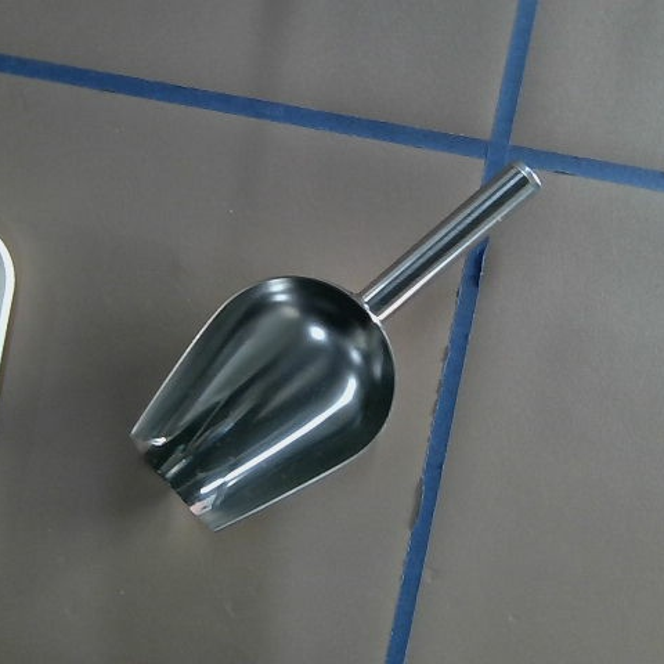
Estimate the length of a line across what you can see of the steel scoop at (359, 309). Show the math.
Physical span ≈ 21.8 cm
Edges: (177, 492), (483, 186)
Span in pixels = √((483 − 177)² + (492 − 186)²) = 433 px
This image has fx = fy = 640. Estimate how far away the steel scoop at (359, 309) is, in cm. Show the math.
Depth = focal length × physical span / span in pixels = 640 × 21.8 / 433 = 32.2 cm
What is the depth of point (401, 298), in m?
0.30
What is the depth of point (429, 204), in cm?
34.0
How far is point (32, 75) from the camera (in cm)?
34.9
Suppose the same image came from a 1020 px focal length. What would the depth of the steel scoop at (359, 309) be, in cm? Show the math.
Depth = focal length × physical span / span in pixels = 1020 × 21.8 / 433 = 51.4 cm
